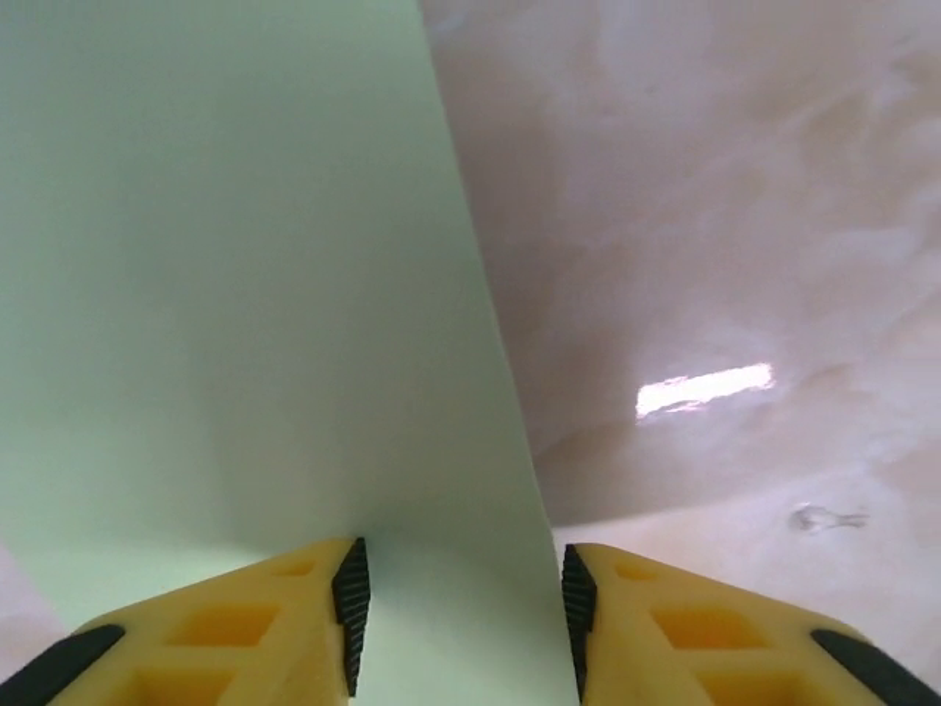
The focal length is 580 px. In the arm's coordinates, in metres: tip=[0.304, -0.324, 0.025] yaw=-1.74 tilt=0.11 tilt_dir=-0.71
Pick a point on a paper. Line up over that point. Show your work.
Paper: at (253, 361)
Where the gripper would land: (462, 535)
Error right in the image ~ -0.033 m
Error up in the image ~ 0.033 m
Image right, in the arm's axes = (cos(yaw), sin(yaw)) = (cos(-1.74), sin(-1.74)) = (-0.168, -0.986)
Image up, in the arm's axes = (-sin(yaw), cos(yaw)) = (0.986, -0.168)
Move = error right * image right + error up * image up = -0.033 * (-0.168, -0.986) + 0.033 * (0.986, -0.168) = (0.038, 0.027) m
Target = tip + move = (0.304, -0.324) + (0.038, 0.027) = (0.342, -0.297) m
Distance to move = sqrt(0.038**2 + 0.027**2) = 0.047 m
Lined up before moving (within 0.02 m)? 0.047 >= 0.02, so no
